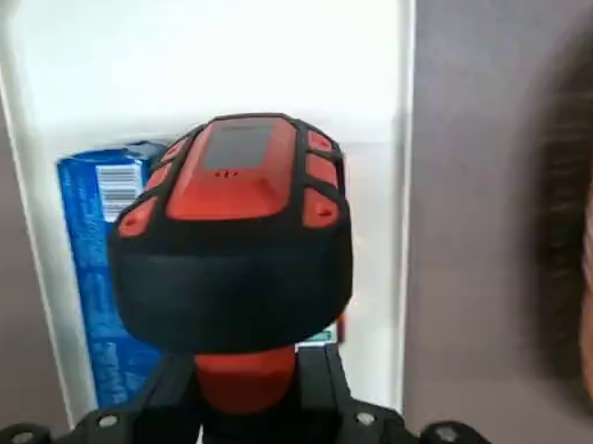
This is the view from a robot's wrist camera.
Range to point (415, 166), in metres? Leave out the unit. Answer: 0.302
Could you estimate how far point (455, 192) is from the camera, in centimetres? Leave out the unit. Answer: 30.6
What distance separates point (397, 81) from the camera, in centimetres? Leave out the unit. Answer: 28.7
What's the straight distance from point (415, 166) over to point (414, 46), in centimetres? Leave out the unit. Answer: 7.6
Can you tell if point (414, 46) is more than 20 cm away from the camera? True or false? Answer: True.
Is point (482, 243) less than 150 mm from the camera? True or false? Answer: False.
